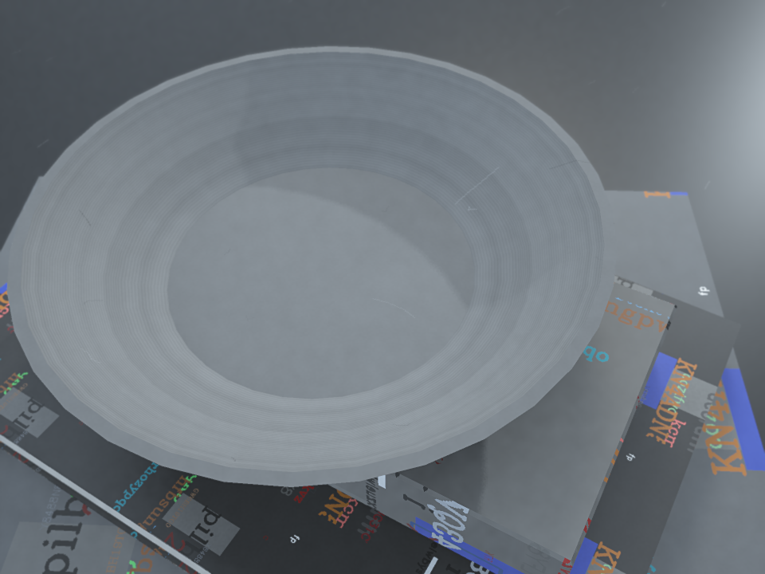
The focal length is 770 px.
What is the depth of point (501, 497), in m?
0.17
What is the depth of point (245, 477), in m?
0.14
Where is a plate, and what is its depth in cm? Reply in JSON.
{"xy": [311, 266], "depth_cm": 20.5}
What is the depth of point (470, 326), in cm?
18.9
